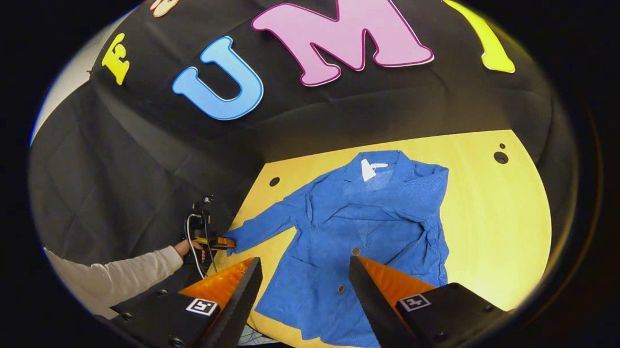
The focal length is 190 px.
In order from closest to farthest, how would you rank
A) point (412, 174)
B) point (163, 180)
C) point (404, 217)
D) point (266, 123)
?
point (404, 217) → point (412, 174) → point (266, 123) → point (163, 180)

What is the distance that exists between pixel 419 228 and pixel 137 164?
1212 mm

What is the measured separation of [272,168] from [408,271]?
2.474 feet

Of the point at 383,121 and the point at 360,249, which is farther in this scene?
the point at 383,121

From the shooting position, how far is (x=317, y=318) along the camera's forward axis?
288mm

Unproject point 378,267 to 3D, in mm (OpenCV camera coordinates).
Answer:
(52, 75, 111)

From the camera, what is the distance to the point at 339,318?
0.269m

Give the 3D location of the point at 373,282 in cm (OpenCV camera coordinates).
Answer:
(4.2, 7.6, 9.2)

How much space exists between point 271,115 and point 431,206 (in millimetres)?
584

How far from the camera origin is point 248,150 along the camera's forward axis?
80.2 cm

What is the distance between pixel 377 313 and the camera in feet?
0.220

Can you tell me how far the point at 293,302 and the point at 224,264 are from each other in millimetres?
353

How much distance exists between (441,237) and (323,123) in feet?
1.712

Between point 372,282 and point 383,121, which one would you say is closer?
point 372,282

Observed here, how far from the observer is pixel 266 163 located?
910 millimetres

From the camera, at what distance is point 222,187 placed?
985 millimetres

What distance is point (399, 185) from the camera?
470mm

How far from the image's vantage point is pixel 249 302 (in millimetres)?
87

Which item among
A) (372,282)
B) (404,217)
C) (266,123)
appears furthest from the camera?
(266,123)

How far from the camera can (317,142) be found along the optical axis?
0.712 m

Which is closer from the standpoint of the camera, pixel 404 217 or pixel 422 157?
pixel 404 217

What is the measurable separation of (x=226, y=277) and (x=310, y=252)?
0.394 m

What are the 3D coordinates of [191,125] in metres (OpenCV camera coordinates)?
(-0.498, -0.246, 0.641)
